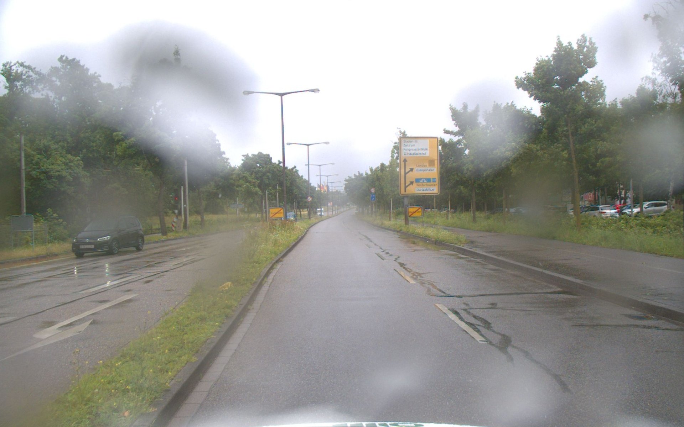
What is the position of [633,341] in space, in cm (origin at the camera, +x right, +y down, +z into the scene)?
(338, 148, 679)

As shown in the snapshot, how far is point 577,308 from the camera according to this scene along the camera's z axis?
29.4ft

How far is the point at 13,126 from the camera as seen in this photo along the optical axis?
64.7 m

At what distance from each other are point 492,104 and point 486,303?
93.1 feet

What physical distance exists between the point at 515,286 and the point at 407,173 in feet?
108

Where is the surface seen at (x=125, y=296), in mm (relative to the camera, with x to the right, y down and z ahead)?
(-4169, 1544, 10776)

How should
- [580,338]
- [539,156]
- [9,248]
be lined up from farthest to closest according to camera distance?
[9,248] > [539,156] > [580,338]

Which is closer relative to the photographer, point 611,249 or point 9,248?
point 611,249

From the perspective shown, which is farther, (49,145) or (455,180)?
(49,145)

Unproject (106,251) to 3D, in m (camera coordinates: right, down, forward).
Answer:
(-10.63, 1.75, 25.38)

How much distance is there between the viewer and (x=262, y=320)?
7.84 m

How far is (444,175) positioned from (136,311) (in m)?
38.3

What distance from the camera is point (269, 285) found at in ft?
38.0

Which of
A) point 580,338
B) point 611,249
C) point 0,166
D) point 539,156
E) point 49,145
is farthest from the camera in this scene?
point 49,145

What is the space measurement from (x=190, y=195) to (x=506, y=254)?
37.8 metres

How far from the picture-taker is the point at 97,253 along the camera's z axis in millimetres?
25430

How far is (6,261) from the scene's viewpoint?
930 inches

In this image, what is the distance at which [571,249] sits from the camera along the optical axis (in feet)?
58.1

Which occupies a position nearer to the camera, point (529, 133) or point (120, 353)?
point (120, 353)

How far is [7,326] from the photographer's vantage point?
805 cm

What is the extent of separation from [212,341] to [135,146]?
37.5m

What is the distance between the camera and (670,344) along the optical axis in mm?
6635

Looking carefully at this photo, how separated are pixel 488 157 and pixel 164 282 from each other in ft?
81.6
